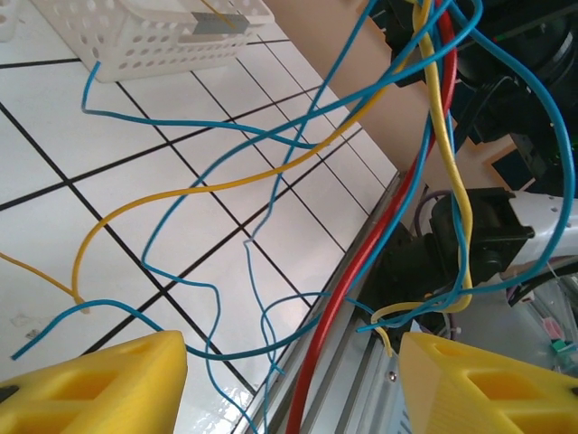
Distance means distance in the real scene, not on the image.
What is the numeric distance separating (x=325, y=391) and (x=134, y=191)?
223mm

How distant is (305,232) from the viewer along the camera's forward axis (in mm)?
383

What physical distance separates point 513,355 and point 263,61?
59.6 cm

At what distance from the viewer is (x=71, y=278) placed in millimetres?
216

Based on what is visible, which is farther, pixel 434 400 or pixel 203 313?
pixel 203 313

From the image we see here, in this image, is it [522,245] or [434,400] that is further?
[522,245]

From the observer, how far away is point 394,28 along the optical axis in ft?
0.682

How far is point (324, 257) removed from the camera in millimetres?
382

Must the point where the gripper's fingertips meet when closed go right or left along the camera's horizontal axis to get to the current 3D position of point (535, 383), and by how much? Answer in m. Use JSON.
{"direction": "right", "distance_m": 0.045}

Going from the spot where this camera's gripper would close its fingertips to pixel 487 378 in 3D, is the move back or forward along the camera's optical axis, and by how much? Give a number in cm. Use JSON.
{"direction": "back", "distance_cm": 2.2}

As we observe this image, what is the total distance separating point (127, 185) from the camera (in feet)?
0.899

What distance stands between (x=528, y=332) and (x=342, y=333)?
0.495 meters

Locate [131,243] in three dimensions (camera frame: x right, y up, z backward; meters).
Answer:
(-0.111, -0.017, -0.252)

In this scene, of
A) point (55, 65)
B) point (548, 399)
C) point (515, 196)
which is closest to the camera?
point (548, 399)

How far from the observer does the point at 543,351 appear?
2.096ft

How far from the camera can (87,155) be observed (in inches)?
10.41

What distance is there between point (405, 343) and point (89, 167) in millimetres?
255

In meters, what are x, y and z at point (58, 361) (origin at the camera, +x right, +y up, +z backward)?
(-0.125, -0.077, -0.192)

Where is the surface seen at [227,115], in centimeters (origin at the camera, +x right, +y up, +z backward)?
(-6.7, 11.6, -40.0)

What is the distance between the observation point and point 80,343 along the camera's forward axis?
20.3cm

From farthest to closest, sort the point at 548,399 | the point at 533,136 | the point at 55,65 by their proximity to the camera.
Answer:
the point at 55,65
the point at 533,136
the point at 548,399

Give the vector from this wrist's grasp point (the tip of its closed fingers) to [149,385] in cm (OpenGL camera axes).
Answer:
(-2.9, 0.1, 2.2)

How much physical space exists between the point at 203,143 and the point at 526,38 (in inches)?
10.57

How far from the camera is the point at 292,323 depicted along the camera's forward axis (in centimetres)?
30.9

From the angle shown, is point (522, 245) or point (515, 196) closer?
point (522, 245)

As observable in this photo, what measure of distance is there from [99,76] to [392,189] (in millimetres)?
439

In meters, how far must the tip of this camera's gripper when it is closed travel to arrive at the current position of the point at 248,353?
0.179
